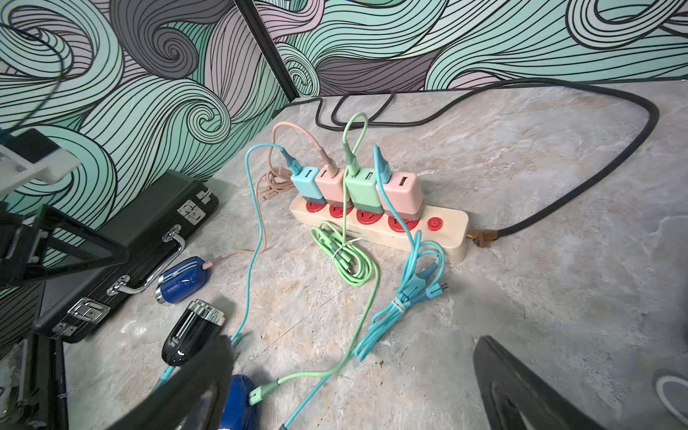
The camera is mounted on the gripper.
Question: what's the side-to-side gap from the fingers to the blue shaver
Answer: About 251 mm left, I think.

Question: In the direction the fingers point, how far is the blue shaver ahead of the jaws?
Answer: 219 mm in the pointing direction.

